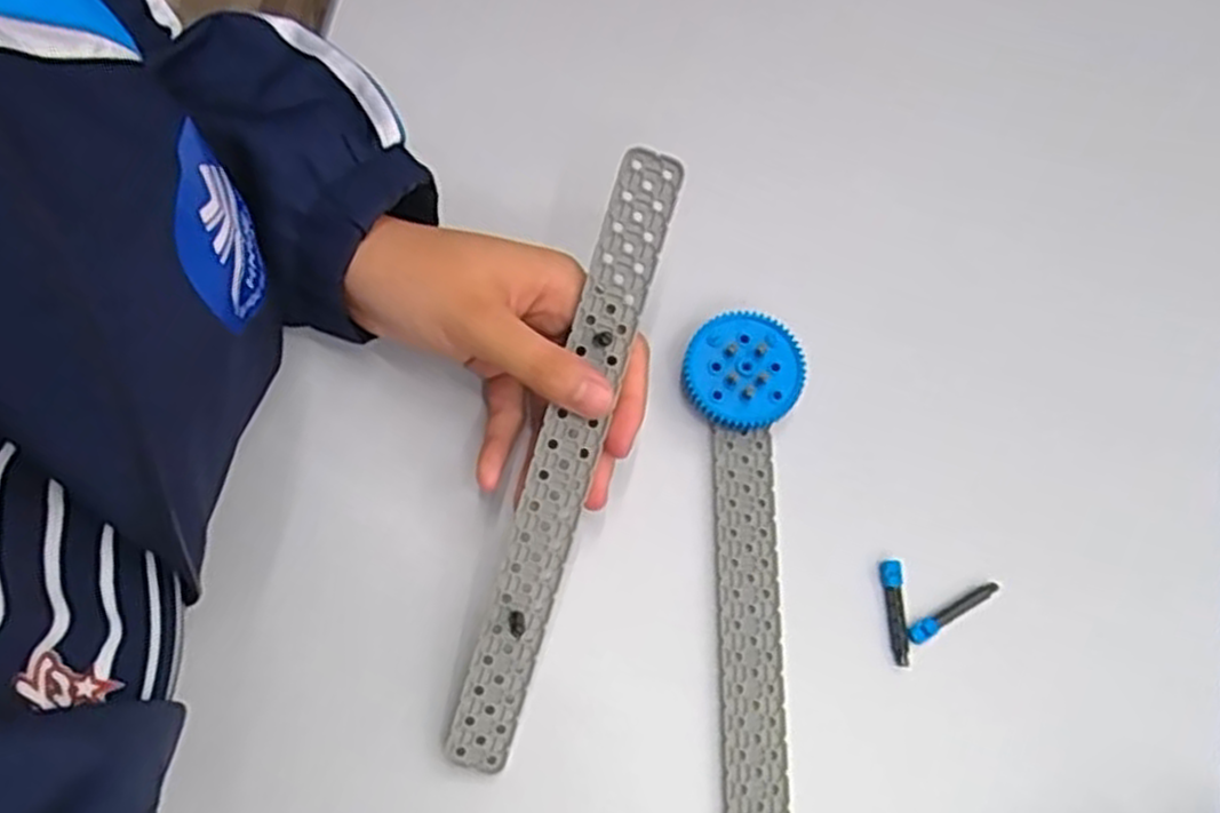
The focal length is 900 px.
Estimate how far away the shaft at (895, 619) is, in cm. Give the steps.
Edges: (888, 558), (900, 667)
True size: about 4.6 cm
Size in the image = sqrt((900 - 888)^2 + (667 - 558)^2) = 110 px
Distance from the camera = focal length * true size / size in the image = 900 * 4.6 / 110 = 37.6 cm
